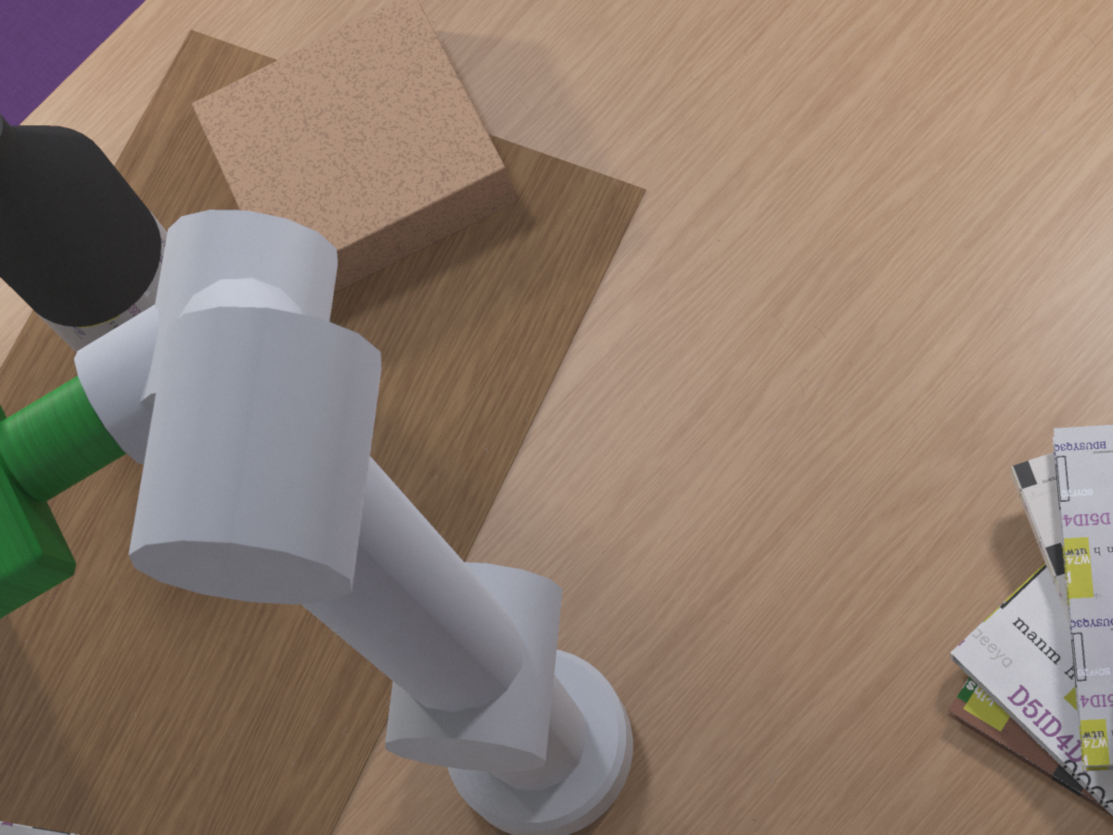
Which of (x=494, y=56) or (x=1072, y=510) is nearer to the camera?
(x=1072, y=510)

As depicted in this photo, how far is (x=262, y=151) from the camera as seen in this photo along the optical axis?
1.377 meters

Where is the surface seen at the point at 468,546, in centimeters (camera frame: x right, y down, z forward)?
(-5.3, 7.8, 131.1)

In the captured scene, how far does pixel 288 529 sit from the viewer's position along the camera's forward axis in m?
0.745

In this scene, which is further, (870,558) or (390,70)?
(390,70)

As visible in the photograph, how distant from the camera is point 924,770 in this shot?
1.219 metres

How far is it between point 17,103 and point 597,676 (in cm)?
122.2

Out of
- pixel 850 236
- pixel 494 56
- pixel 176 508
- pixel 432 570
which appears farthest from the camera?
pixel 494 56

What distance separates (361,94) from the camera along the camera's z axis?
4.526 feet

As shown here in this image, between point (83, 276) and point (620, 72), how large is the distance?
1.327 ft

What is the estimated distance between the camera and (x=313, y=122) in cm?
137.8

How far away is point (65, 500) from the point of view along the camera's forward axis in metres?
1.369

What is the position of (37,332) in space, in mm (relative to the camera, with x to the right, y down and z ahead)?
(-340, -56, 1415)

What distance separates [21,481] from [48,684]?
1.200 ft

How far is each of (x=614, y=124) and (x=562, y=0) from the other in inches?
4.01

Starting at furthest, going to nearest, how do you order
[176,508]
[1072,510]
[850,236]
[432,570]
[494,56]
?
1. [494,56]
2. [850,236]
3. [1072,510]
4. [432,570]
5. [176,508]

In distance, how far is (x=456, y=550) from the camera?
4.303ft

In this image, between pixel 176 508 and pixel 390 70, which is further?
pixel 390 70

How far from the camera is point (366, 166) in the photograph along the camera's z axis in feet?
4.463

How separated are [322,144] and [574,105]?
6.57 inches

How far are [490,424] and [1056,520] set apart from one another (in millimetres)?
349

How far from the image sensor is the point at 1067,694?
3.912ft

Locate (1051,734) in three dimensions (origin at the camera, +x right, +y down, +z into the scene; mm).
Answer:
(272, 174, 1186)
